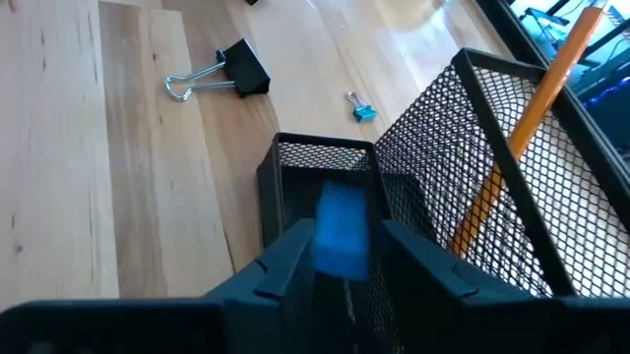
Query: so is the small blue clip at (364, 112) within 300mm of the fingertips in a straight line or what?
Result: yes
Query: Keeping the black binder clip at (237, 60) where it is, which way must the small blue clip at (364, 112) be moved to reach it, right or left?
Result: left
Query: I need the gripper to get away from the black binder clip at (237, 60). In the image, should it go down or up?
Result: down
